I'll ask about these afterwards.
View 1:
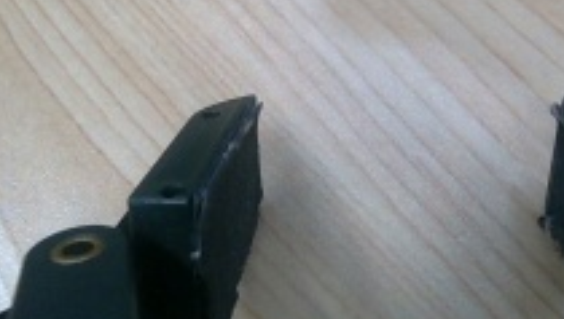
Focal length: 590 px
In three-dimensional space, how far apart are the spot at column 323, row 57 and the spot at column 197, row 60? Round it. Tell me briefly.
Just about 3 cm.

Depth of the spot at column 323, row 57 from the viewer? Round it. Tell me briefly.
About 12 cm from the camera.

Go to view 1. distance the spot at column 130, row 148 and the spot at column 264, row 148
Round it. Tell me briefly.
3 cm

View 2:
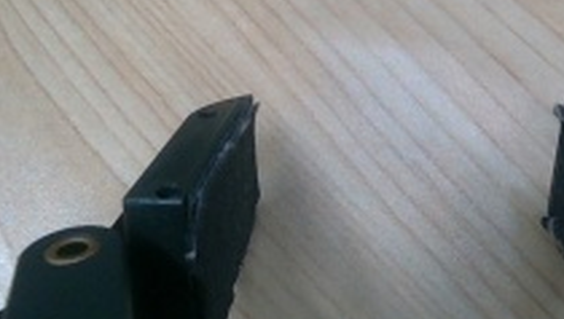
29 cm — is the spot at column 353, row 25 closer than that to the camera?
Yep

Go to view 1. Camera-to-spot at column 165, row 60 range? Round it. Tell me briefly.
Roughly 13 cm.

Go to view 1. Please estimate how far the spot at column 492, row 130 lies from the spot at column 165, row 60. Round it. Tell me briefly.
7 cm

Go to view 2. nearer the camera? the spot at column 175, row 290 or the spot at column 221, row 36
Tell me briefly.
Going with the spot at column 175, row 290.

